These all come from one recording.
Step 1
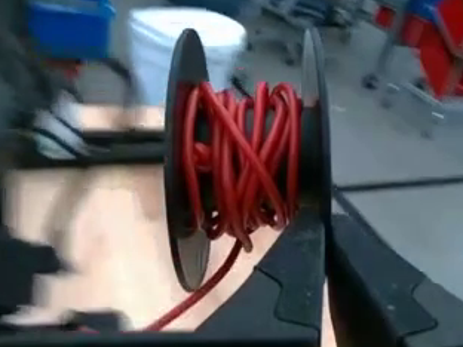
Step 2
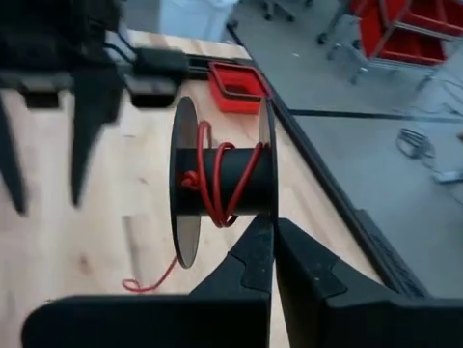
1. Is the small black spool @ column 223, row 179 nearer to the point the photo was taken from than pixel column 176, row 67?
yes
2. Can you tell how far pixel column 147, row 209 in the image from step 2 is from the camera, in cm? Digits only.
44.0
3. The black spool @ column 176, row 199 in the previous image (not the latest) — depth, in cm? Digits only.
11.8
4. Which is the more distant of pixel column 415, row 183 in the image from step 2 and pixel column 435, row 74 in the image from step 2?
pixel column 435, row 74 in the image from step 2
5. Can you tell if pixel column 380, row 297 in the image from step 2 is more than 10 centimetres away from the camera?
no
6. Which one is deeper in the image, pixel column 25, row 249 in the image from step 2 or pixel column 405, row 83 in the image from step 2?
pixel column 405, row 83 in the image from step 2
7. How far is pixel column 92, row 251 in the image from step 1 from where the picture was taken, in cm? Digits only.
55.4
